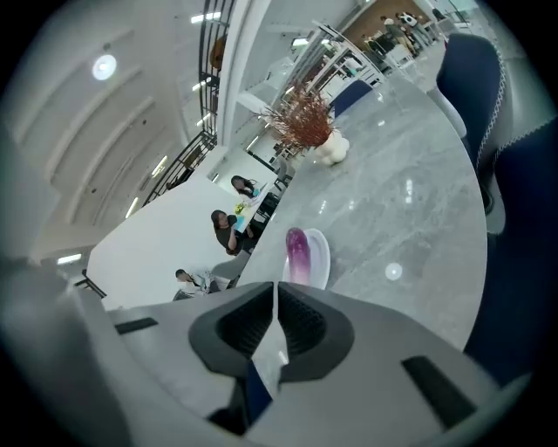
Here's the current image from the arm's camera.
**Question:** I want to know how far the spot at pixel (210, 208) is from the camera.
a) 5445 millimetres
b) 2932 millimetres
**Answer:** b

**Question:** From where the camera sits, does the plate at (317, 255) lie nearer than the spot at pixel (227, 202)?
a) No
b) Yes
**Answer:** b

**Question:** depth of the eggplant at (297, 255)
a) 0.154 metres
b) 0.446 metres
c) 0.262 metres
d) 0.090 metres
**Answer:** c

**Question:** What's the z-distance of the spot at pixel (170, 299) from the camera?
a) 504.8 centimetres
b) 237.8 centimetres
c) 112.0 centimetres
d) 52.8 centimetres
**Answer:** b

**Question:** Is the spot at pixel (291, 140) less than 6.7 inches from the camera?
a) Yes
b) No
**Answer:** b

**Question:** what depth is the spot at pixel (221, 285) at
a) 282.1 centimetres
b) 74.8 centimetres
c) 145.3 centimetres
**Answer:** a

